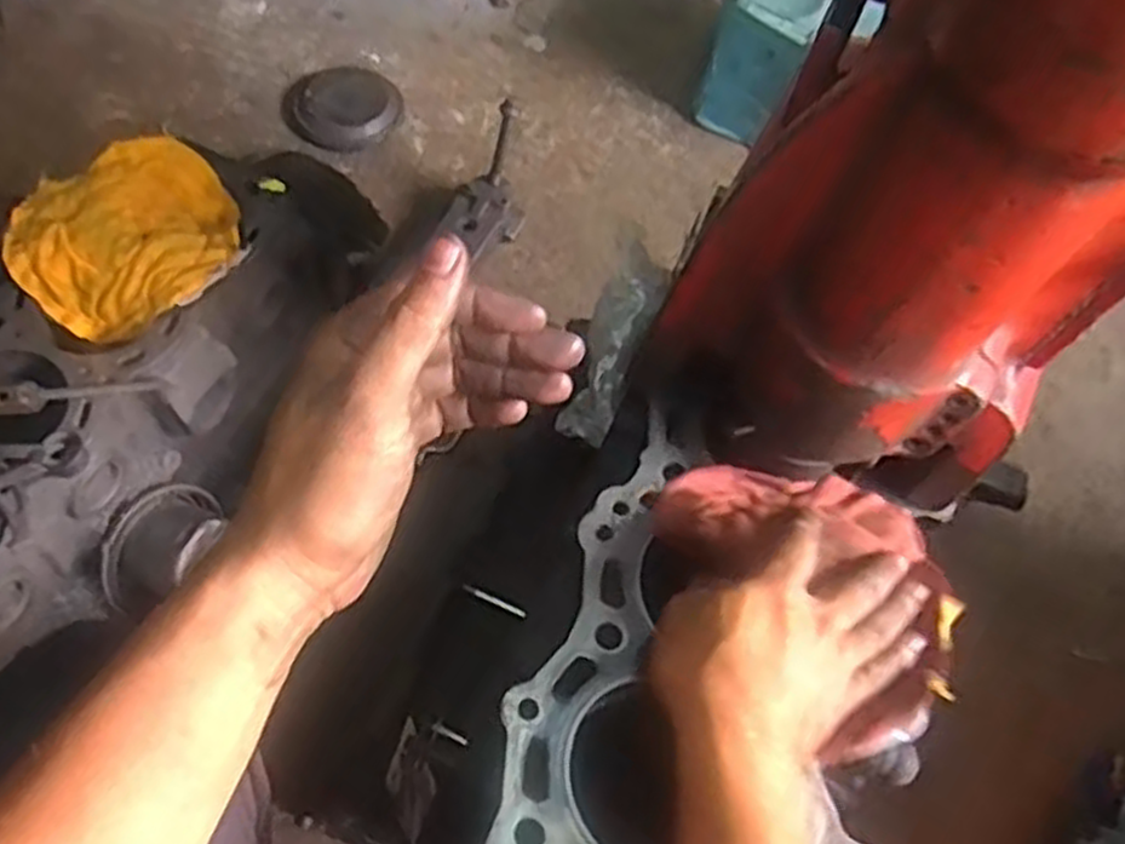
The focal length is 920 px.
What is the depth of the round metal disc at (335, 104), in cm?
109.0
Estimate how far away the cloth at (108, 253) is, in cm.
65.6
